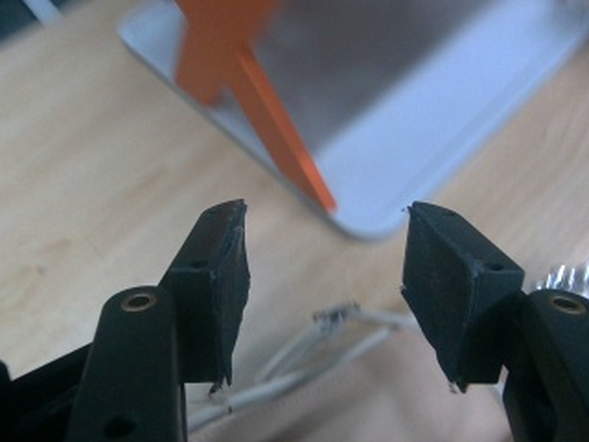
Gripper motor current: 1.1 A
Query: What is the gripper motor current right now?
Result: 1.1 A
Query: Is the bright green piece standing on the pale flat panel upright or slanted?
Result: The piece on the pale panel is orange, not green, and its lower part is slanted.
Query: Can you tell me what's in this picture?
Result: Two dark gripper fingers reach over a light wood-look surface, with a pale flat panel and a slanted orange piece behind them and a pinkish item with pale straps below.
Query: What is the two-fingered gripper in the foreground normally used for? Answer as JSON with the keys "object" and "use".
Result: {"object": "gripper", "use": "grasping and holding objects"}
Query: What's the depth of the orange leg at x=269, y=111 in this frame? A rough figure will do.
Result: 183 millimetres
